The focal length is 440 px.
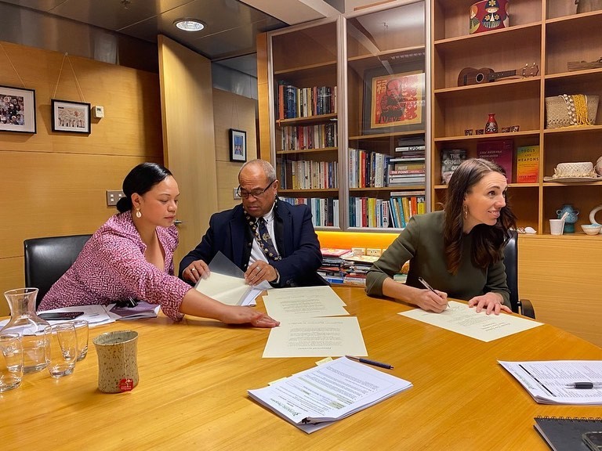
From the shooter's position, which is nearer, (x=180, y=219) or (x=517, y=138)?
(x=517, y=138)

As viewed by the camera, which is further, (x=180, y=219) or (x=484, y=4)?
(x=180, y=219)

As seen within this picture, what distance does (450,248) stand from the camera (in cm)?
177

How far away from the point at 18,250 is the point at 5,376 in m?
2.26

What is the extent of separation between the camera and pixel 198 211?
12.5 feet

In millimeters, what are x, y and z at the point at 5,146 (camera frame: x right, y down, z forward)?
(-1909, -510, 2820)

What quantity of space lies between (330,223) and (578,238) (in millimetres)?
1628

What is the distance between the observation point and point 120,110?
11.5 feet

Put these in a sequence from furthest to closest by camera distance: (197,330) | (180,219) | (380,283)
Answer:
1. (180,219)
2. (380,283)
3. (197,330)

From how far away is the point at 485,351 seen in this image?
1.15 metres

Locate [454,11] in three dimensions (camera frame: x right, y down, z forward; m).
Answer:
(1.08, -1.52, 3.08)

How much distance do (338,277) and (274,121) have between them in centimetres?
137

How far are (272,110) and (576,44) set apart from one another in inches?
83.8

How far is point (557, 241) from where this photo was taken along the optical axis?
262 centimetres

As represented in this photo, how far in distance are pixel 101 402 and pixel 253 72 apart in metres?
4.38

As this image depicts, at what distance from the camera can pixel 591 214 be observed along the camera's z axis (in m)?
2.66

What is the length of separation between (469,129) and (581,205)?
878mm

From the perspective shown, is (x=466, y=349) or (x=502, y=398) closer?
(x=502, y=398)

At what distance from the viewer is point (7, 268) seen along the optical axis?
2.84 meters

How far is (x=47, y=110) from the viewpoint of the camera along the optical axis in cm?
303

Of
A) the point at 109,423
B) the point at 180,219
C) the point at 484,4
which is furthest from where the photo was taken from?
the point at 180,219

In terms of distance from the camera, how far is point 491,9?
9.14 ft

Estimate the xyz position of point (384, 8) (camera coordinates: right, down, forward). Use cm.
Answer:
(58, -152, 305)
